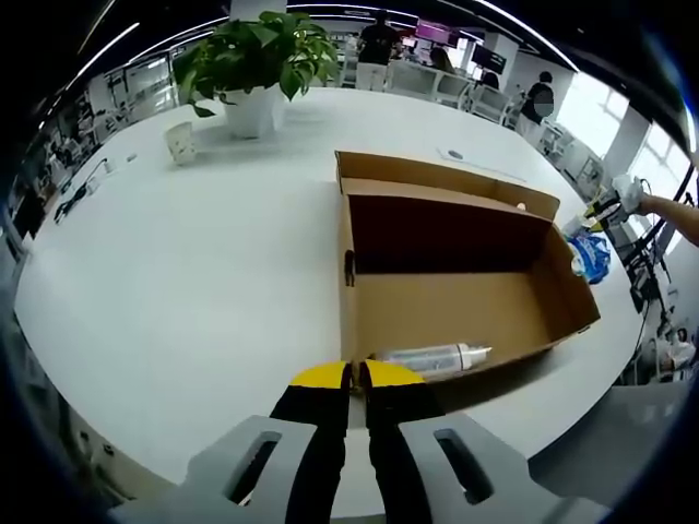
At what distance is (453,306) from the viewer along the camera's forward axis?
0.786 ft

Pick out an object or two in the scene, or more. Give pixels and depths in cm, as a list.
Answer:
- open shoe box [459,300]: 24.4 cm
- white table [186,285]: 21.5 cm
- slim bottle [435,357]: 17.7 cm

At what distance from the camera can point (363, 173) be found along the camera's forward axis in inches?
13.00

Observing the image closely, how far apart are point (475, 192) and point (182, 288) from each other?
469 millimetres

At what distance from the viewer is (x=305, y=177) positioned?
35.1 centimetres

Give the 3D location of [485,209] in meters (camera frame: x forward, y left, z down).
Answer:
(0.208, -0.132, -0.052)

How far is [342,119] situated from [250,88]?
0.914 ft

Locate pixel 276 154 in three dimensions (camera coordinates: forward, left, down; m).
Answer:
(0.391, 0.155, -0.202)

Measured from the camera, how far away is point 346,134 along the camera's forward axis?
47.0 cm

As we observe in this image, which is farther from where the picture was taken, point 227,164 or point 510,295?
point 227,164

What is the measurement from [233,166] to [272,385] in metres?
0.375

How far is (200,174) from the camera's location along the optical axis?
1.122 feet

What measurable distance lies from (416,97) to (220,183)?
2.107 meters

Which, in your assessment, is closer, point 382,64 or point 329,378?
point 329,378

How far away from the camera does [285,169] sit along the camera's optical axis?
0.360 meters

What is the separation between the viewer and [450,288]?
25.2 centimetres

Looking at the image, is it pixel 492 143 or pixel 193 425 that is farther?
pixel 492 143

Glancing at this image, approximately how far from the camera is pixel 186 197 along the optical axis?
0.992 ft
